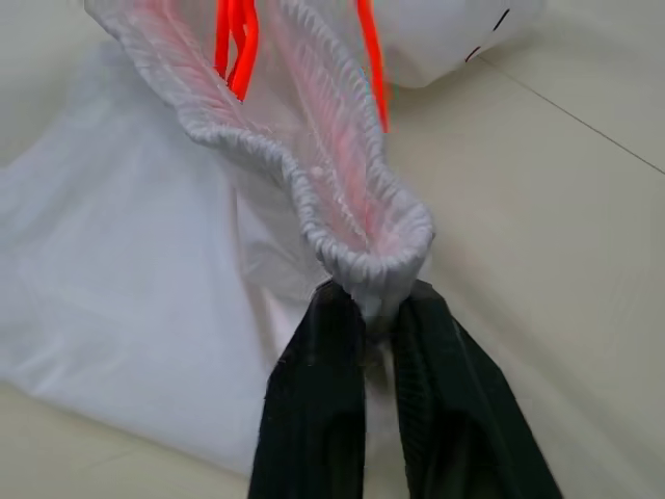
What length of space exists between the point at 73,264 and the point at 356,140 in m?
0.166

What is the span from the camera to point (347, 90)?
104 millimetres

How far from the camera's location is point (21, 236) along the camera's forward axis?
8.20 inches

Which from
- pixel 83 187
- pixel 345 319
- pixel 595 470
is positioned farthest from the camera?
pixel 83 187

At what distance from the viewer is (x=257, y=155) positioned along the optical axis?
0.273ft

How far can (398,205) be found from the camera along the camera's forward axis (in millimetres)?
78

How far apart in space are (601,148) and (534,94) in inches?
2.03

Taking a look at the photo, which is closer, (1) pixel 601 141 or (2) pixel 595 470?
(2) pixel 595 470

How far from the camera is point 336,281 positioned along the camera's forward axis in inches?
2.96

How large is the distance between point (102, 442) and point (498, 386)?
0.152 m

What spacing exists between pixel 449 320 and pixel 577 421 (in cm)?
11.1

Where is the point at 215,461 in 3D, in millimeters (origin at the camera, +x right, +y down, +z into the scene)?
(-40, 75, 145)

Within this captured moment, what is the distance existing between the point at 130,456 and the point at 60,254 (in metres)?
0.106

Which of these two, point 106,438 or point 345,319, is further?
point 106,438

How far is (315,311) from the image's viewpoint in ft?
0.232

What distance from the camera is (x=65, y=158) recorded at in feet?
0.749

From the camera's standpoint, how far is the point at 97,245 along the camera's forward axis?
7.61 inches

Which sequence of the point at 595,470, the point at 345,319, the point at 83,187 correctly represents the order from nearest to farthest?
the point at 345,319 < the point at 595,470 < the point at 83,187

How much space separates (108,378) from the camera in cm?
16.2

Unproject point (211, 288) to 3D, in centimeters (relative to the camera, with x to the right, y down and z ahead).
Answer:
(-4.8, 1.6, 16.9)

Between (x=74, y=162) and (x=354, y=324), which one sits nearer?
(x=354, y=324)

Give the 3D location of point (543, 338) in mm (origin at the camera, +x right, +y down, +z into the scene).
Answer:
(85, 35, 161)
